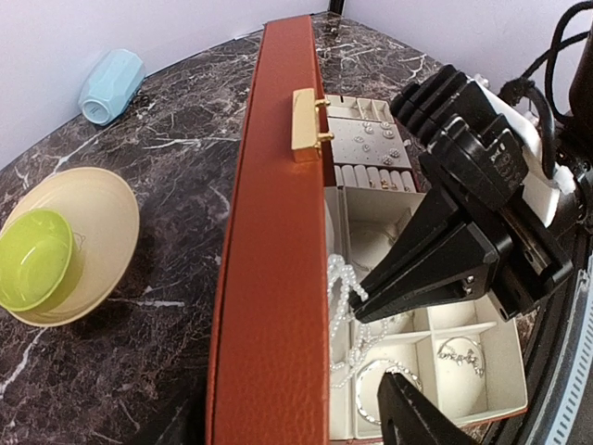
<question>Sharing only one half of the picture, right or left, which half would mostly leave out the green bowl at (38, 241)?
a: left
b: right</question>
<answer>b</answer>
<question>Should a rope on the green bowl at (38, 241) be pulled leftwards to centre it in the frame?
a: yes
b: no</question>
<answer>b</answer>
